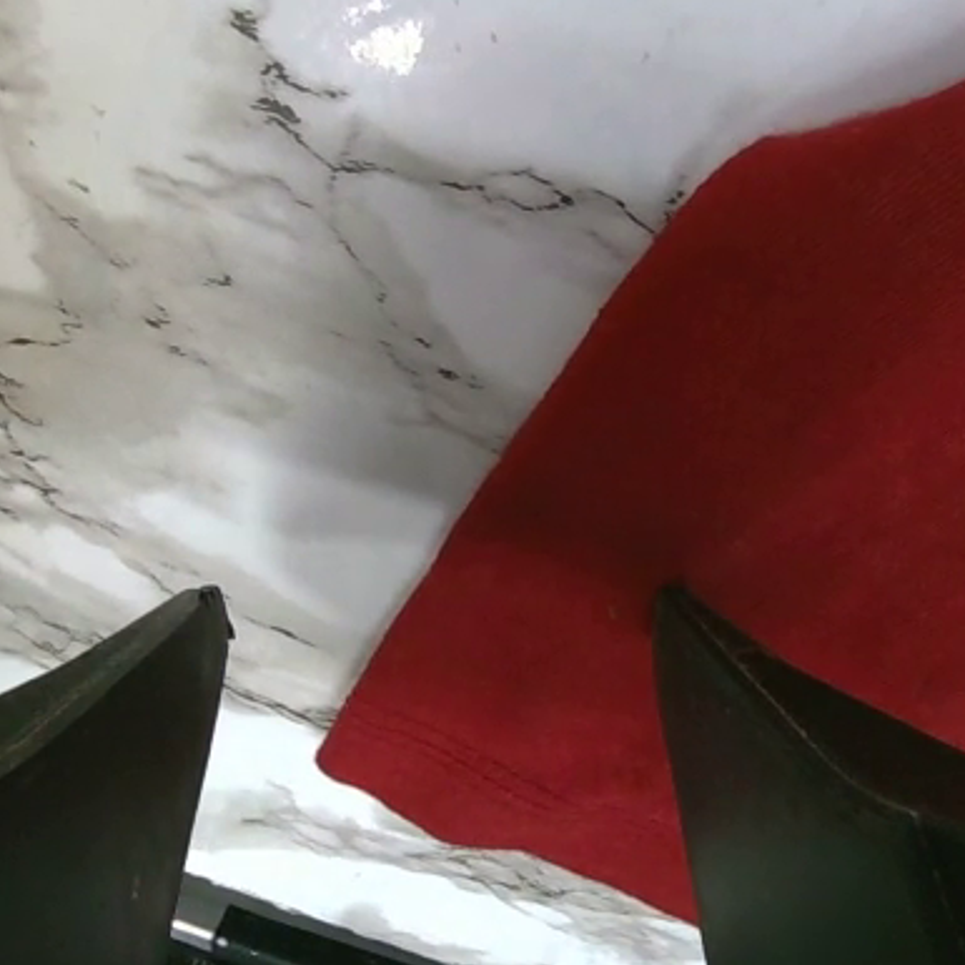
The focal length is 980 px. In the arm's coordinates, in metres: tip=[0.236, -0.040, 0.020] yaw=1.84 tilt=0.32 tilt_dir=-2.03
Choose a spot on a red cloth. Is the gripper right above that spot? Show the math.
Red cloth: at (926, 392)
Going straight down, the gripper lands at: (454, 566)
Offset right in the picture ≈ 0.061 m
Offset up in the picture ≈ 0.043 m
Picture right, in the arm's axes = (cos(yaw), sin(yaw)) = (cos(1.84), sin(1.84)) = (-0.266, 0.964)
Picture up, in the arm's axes = (-sin(yaw), cos(yaw)) = (-0.964, -0.266)
Move = offset right * picture right + offset up * picture up = 0.061 * (-0.266, 0.964) + 0.043 * (-0.964, -0.266) = (-0.058, 0.047) m
New position = tip + move = (0.236, -0.040) + (-0.058, 0.047) = (0.178, 0.007) m
Distance to move = sqrt((-0.058)^2 + 0.047^2) = 0.075 m
Lined up (within 0.02 m)? 0.075 >= 0.02, so no
